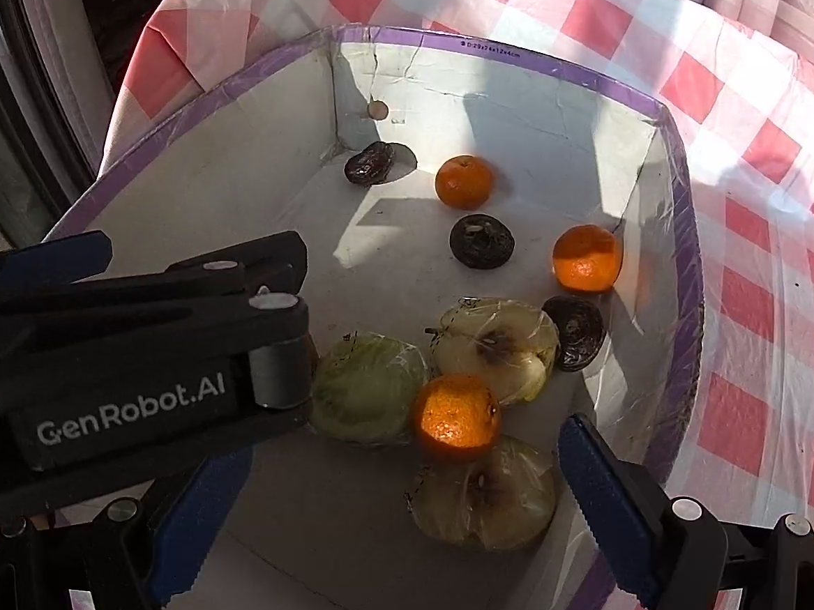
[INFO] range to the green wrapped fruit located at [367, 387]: 20 cm
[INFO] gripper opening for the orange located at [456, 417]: 4 cm
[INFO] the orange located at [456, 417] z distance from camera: 17 cm
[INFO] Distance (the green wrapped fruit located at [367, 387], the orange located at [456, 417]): 5 cm
